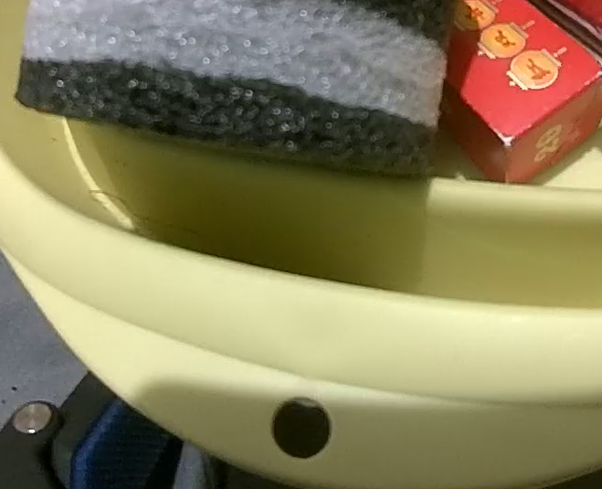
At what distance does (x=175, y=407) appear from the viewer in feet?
0.222

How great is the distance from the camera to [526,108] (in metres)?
0.078

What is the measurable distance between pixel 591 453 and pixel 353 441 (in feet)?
0.090

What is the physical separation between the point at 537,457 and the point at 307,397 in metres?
0.027

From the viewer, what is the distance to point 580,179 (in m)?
0.096

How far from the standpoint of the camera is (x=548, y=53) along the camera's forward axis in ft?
0.262

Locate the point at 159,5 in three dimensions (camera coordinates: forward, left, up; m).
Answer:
(0.055, 0.016, 0.024)

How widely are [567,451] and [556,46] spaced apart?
0.064 meters

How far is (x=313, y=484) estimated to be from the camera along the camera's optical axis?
64mm

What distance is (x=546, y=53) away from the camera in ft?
0.263

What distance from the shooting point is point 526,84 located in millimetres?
79

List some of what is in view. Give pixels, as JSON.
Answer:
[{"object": "pale yellow basin", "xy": [455, 333]}]

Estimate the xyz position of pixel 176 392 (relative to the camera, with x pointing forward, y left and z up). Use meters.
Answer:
(0.068, 0.016, -0.019)

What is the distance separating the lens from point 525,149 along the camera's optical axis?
0.082m
